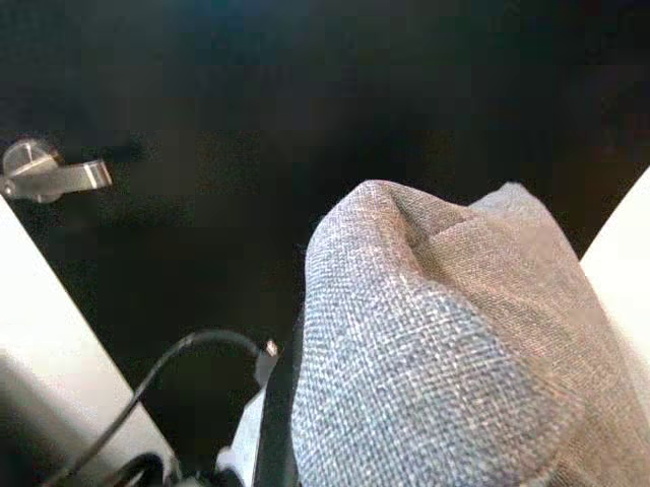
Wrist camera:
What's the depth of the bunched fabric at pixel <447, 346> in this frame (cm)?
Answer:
5.9 centimetres
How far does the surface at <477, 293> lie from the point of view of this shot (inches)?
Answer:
3.6 inches
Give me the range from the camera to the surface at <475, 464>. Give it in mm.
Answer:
53 millimetres
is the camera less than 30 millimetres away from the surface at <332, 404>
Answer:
no
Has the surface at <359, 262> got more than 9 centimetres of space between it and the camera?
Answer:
no
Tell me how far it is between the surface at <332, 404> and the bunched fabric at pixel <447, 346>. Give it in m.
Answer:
0.019 metres
